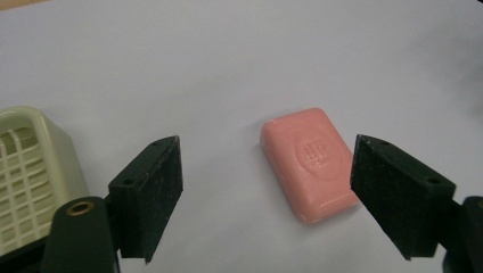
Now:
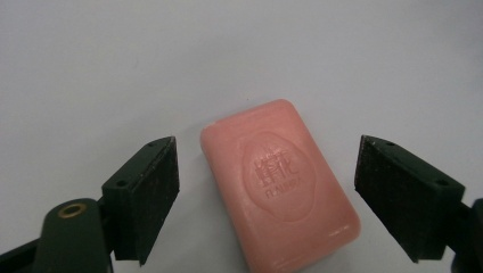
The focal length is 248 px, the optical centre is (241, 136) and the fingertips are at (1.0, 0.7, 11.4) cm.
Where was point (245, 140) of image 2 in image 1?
[295, 131]
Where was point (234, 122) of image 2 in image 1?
[286, 119]
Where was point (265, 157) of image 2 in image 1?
[310, 142]
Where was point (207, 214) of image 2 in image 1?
[263, 183]
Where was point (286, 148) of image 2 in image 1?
[322, 137]
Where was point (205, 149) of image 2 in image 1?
[266, 137]
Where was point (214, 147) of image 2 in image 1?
[275, 134]
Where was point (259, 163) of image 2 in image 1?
[305, 145]
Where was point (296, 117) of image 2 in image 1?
[326, 119]
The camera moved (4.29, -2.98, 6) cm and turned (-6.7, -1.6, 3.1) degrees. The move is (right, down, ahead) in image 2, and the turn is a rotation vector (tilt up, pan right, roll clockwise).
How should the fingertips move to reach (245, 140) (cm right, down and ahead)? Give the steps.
Match in image 1: (295, 131)
Lens distortion: small
Corrected for the turn = (295, 131) rotated by (6.7, 1.6, -3.1) degrees = (302, 99)
Parallax in x = 302 - 245 = 57 px
Pixels from centre = 302 - 241 = 61 px
Depth = (focal length × move right - pixels from centre × move ahead) / parallax = (248 × 4.29 - 61 × 6) / 57 = (1063.92 - 366) / 57 = 697.92 / 57 = 12.2 cm
Right of the camera = (x - centre x) × depth / focal length = (245 - 241) × 12.2 / 248 = 0.2 cm
Down from the camera = (y - centre y) × depth / focal length = (140 - 136) × 12.2 / 248 = 0.2 cm
Offset = (right, down, depth) - fingertips = (0.2, 0.2, 12.2) - (1.0, 0.7, 11.4) = (-0.8, -0.5, 0.8) cm
Between the fingers? maybe
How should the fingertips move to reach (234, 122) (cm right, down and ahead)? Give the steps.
Match in image 1: (286, 119)
Lens distortion: small
Corrected for the turn = (286, 119) rotated by (6.7, 1.6, -3.1) degrees = (292, 87)
Parallax in x = 292 - 234 = 58 px
Pixels from centre = 292 - 241 = 51 px
Depth = (focal length × move right - pixels from centre × move ahead) / parallax = (248 × 4.29 - 51 × 6) / 58 = (1063.92 - 306) / 58 = 757.92 / 58 = 13.1 cm
Right of the camera = (x - centre x) × depth / focal length = (234 - 241) × 13.1 / 248 = -0.4 cm
Down from the camera = (y - centre y) × depth / focal length = (122 - 136) × 13.1 / 248 = -0.7 cm
Offset = (right, down, depth) - fingertips = (-0.4, -0.7, 13.1) - (1.0, 0.7, 11.4) = (-1.4, -1.4, 1.7) cm
Between the fingers? no
